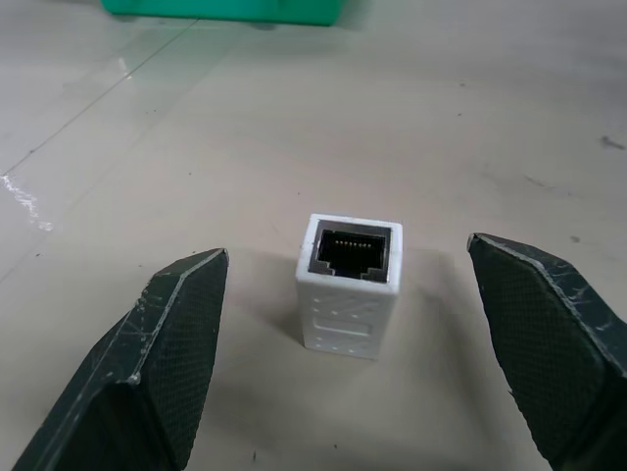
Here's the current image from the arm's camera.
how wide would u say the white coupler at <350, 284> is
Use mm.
I'd put it at 20 mm.
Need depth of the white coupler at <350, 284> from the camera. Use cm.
Depth: 7.8 cm.
